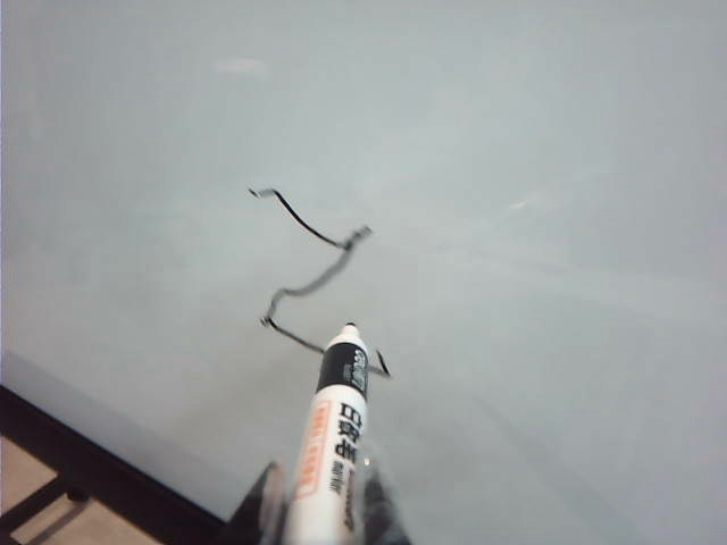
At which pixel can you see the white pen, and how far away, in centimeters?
(332, 443), 10.9 centimeters

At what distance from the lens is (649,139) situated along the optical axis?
0.537 feet

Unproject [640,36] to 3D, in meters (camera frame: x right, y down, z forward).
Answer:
(0.081, -0.070, 0.156)

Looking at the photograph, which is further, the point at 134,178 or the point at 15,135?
the point at 15,135

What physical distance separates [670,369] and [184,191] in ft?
0.79

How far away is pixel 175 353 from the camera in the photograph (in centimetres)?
33.9

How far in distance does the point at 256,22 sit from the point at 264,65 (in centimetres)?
1.7

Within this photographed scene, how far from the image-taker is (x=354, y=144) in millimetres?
216

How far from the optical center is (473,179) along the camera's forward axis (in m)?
0.20

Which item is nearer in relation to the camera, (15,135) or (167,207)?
(167,207)

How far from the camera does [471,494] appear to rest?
25.6 cm

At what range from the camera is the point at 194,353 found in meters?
0.33

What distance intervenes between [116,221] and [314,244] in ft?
0.49

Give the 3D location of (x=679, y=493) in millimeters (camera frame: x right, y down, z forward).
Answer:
(121, 87, 202)

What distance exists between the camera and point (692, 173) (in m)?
0.16

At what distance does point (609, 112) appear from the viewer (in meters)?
0.17

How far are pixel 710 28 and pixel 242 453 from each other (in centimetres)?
32.8

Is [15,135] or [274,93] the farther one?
[15,135]
